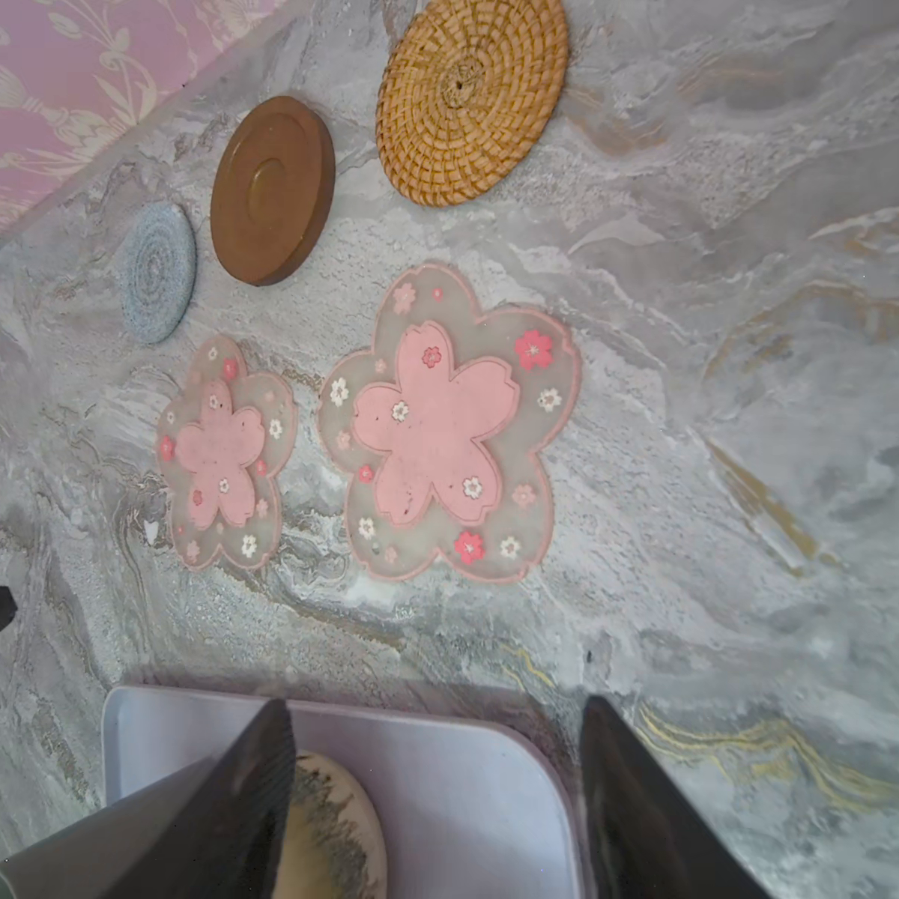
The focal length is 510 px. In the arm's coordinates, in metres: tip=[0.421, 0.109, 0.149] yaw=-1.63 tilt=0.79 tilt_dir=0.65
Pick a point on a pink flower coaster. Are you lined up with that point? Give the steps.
Pink flower coaster: pixel (445, 407)
Going straight down, the gripper lands at: (609, 599)
Offset right in the picture ~ -0.075 m
Offset up in the picture ~ 0.081 m
Picture right, in the arm's axes = (cos(yaw), sin(yaw)) = (cos(-1.63), sin(-1.63)) = (-0.059, -0.998)
Picture up, in the arm's axes = (-sin(yaw), cos(yaw)) = (0.998, -0.059)
Move = offset right * picture right + offset up * picture up = -0.075 * (-0.059, -0.998) + 0.081 * (0.998, -0.059) = (0.085, 0.070) m
Goal = tip + move = (0.421, 0.109) + (0.085, 0.070) = (0.506, 0.179) m
Length of the move = sqrt(0.085**2 + 0.070**2) = 0.110 m
Lined up (within 0.02 m)? 0.110 >= 0.02, so no
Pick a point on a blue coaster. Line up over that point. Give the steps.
Blue coaster: pixel (155, 260)
Going straight down, the gripper lands at: (609, 599)
Offset right in the picture ~ -0.339 m
Offset up in the picture ~ 0.214 m
Picture right, in the arm's axes = (cos(yaw), sin(yaw)) = (cos(-1.63), sin(-1.63)) = (-0.059, -0.998)
Picture up, in the arm's axes = (-sin(yaw), cos(yaw)) = (0.998, -0.059)
Move = offset right * picture right + offset up * picture up = -0.339 * (-0.059, -0.998) + 0.214 * (0.998, -0.059) = (0.234, 0.326) m
Goal = tip + move = (0.421, 0.109) + (0.234, 0.326) = (0.655, 0.435) m
Length of the move = sqrt(0.234**2 + 0.326**2) = 0.401 m
Lined up before the move (within 0.02 m)? 0.401 >= 0.02, so no
